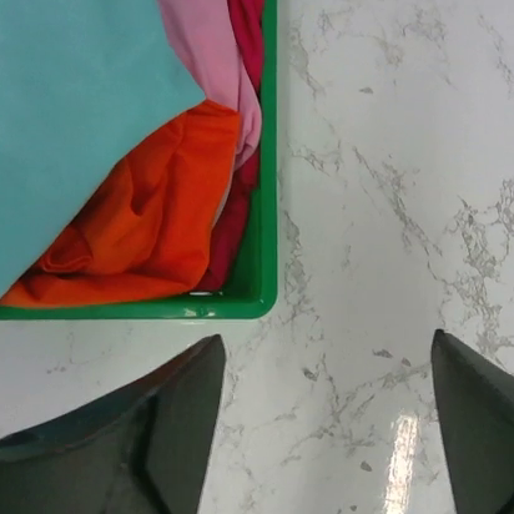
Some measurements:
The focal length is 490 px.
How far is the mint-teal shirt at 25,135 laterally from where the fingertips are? left: 16.4 centimeters
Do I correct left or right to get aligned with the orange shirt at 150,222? left
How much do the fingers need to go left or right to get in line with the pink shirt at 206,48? left: 8.2 centimeters
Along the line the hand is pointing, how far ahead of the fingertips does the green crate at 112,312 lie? 11.2 centimeters
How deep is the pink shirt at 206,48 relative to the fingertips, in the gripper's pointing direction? 25.4 centimeters
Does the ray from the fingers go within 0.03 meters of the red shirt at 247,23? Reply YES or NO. NO
